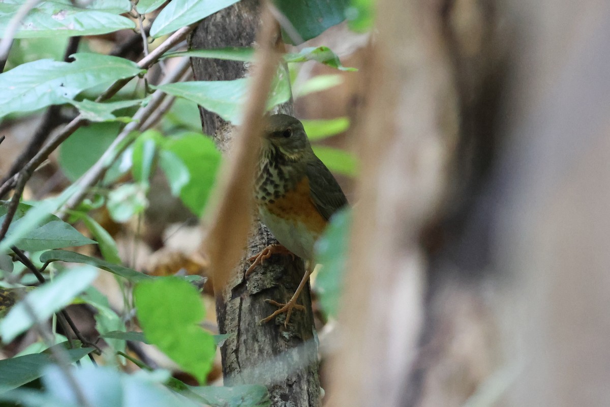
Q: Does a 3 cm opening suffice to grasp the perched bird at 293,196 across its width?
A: nope
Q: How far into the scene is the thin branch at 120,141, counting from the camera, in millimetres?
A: 610
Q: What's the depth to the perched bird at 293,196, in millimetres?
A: 614
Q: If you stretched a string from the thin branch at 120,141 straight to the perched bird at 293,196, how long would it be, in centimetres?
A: 13.5
